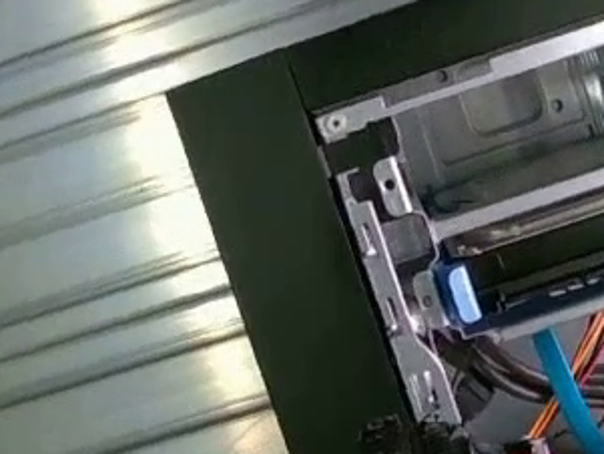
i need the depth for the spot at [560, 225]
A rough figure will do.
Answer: 24 cm.
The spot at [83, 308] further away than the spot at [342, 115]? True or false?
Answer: True.
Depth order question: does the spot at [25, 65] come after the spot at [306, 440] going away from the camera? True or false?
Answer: True.
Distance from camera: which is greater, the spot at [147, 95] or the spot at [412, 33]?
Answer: The spot at [147, 95].
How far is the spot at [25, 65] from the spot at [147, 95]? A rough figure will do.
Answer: 7 cm.
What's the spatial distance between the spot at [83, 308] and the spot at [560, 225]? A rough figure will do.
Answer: 27 cm.
